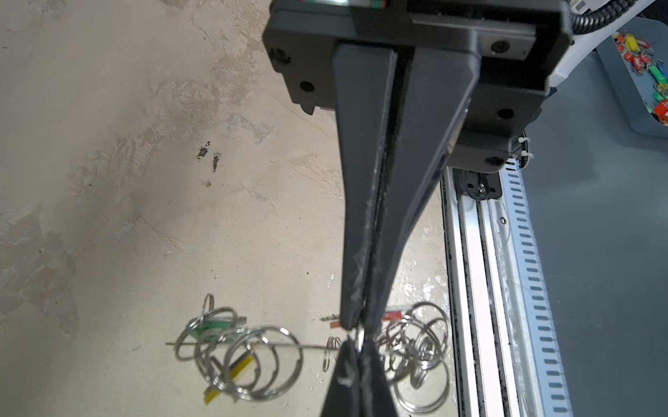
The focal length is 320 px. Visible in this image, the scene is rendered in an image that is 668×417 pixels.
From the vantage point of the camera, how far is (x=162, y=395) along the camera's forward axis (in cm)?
30.8

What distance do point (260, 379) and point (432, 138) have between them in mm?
302

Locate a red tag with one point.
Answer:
(392, 316)

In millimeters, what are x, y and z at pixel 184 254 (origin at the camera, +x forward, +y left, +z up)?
(348, 150, -41)

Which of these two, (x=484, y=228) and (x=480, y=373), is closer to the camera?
(x=480, y=373)

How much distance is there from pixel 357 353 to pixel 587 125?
686mm

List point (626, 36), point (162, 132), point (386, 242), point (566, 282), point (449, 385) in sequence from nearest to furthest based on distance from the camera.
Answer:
point (386, 242), point (449, 385), point (162, 132), point (566, 282), point (626, 36)

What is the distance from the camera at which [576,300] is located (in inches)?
16.80

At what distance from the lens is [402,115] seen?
0.311 ft

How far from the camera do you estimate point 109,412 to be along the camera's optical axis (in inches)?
11.72

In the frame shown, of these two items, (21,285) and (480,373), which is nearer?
(21,285)

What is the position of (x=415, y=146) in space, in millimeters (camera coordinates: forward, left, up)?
(94, -24, 18)

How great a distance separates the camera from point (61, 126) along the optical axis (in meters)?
0.366

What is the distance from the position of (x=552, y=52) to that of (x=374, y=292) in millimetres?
92

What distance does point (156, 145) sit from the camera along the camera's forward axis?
14.99 inches

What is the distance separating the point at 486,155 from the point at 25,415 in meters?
0.379

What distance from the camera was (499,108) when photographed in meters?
0.118

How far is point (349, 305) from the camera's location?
0.096m
